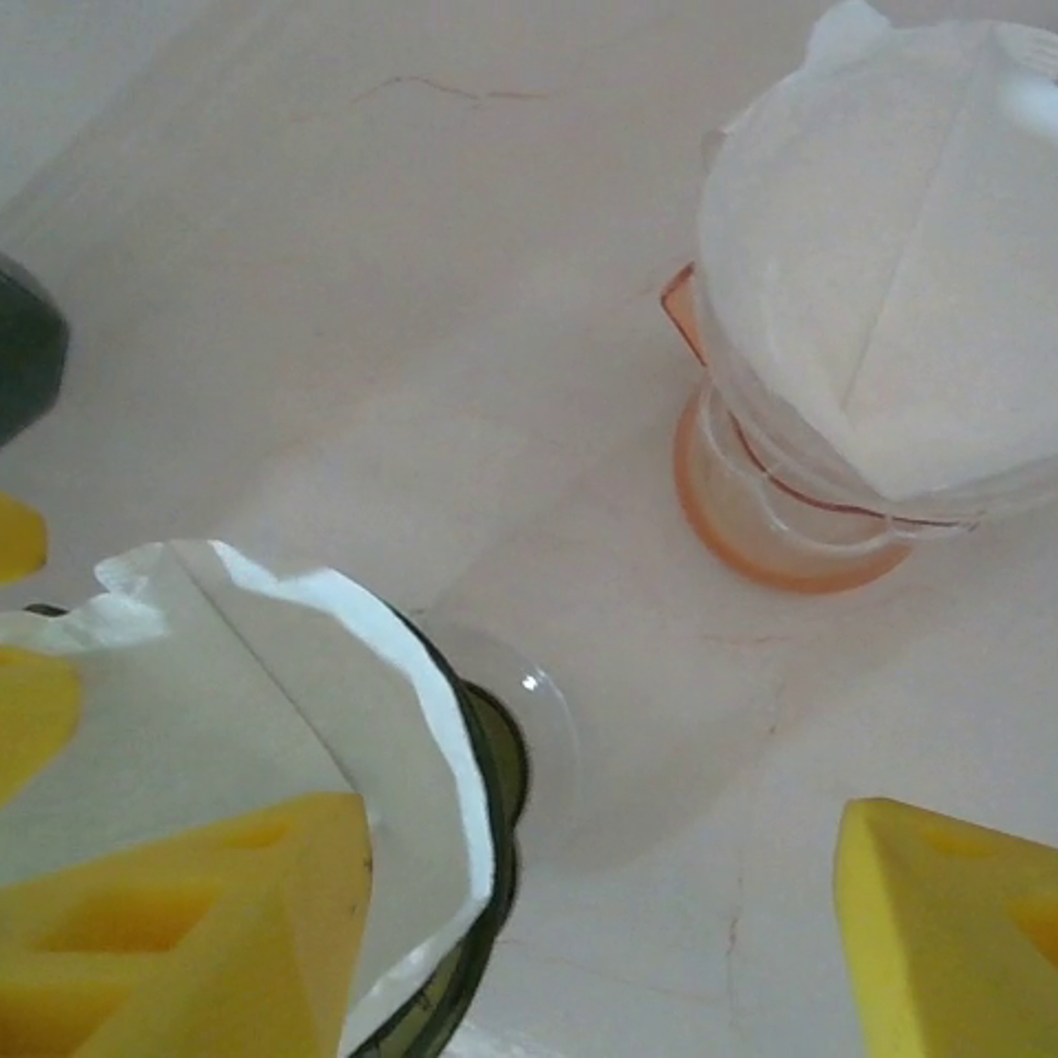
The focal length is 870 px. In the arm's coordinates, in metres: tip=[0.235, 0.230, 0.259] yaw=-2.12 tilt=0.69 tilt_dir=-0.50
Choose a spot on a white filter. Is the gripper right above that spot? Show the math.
White filter: at (948, 263)
Where the gripper would land: (626, 759)
Offset right in the image ≈ 0.074 m
Offset up in the image ≈ 0.113 m
Image right, in the arm's axes = (cos(yaw), sin(yaw)) = (cos(-2.12), sin(-2.12)) = (-0.522, -0.853)
Image up, in the arm's axes = (-sin(yaw), cos(yaw)) = (0.853, -0.522)
Move = offset right · image right + offset up · image up = 0.074 · (-0.522, -0.853) + 0.113 · (0.853, -0.522) = (0.058, -0.122) m
Goal = tip + move = (0.235, 0.230) + (0.058, -0.122) = (0.293, 0.108) m
Distance to move = √(0.058² + (-0.122)²) = 0.135 m
Lined up (within 0.02 m)? 0.135 ≥ 0.02, so no
